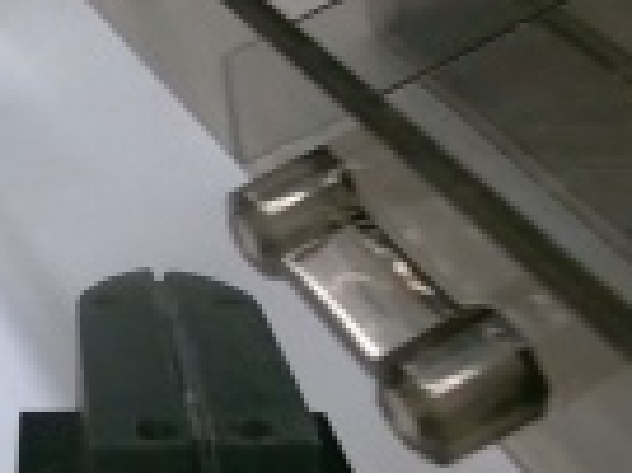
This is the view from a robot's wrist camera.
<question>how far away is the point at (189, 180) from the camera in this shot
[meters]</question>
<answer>Close to 0.227 m.</answer>
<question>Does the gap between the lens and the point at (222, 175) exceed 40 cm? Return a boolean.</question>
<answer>False</answer>
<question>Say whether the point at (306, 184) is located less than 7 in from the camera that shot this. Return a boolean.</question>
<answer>True</answer>
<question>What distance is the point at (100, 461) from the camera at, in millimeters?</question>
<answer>Roughly 77 mm from the viewpoint.</answer>
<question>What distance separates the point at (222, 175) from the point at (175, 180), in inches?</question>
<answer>That's roughly 0.4 in.</answer>
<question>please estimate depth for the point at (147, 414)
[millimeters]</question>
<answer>82 mm or so.</answer>
